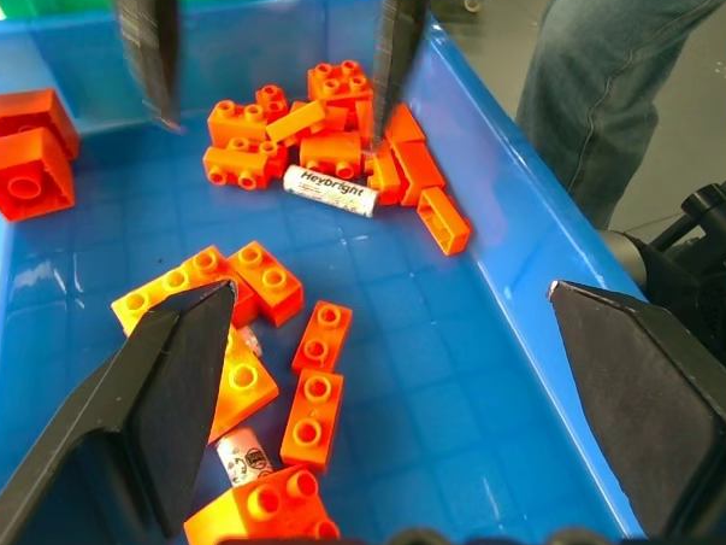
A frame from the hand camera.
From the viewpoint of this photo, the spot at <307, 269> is 22.0 centimeters away.
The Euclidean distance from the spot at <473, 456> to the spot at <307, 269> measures 10.6 centimeters.
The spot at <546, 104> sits 63.5 centimeters from the camera.
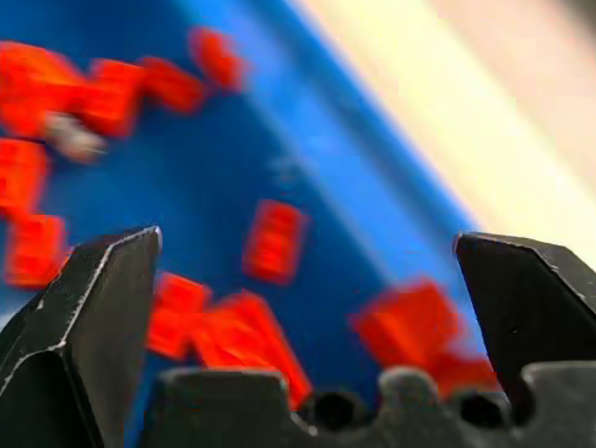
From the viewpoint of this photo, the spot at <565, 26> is 30.5 centimeters away.
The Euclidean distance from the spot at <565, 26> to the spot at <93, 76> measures 28.0 centimeters.
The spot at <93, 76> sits 24.1 centimeters from the camera.
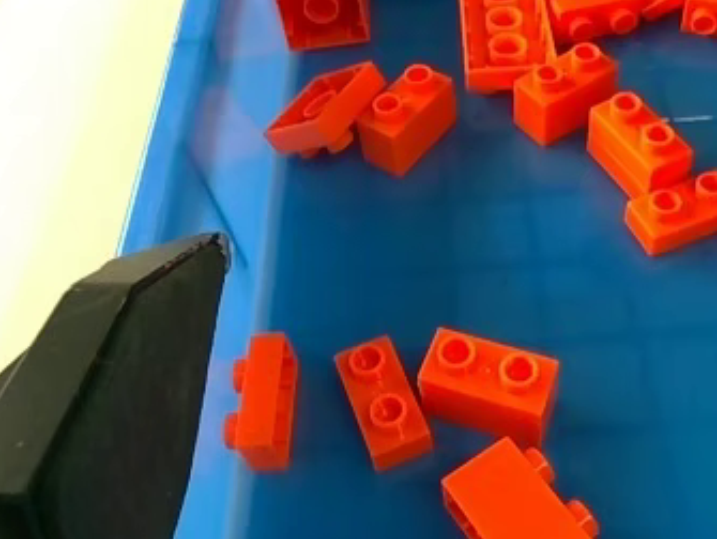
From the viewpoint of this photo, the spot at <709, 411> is 20.2 centimeters away.
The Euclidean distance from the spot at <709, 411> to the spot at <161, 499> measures 16.0 centimeters.
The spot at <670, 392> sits 20.7 centimeters from the camera.
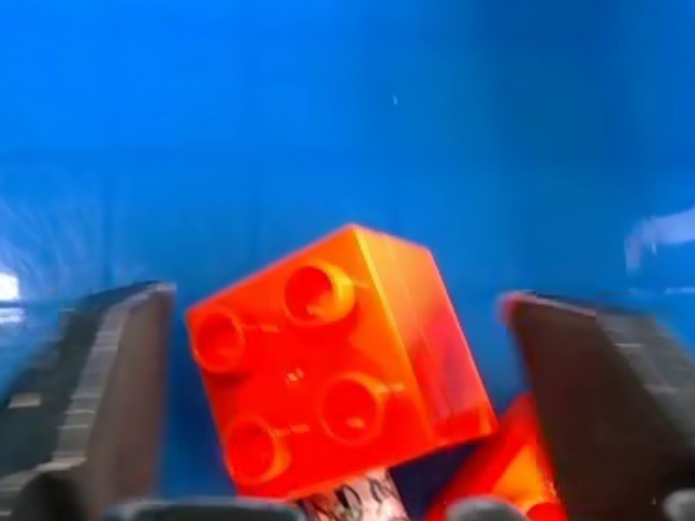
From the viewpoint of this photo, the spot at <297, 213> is 13.3 centimeters away.
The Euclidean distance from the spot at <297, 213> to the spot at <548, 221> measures 4.9 centimeters.
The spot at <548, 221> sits 14.7 centimeters from the camera.
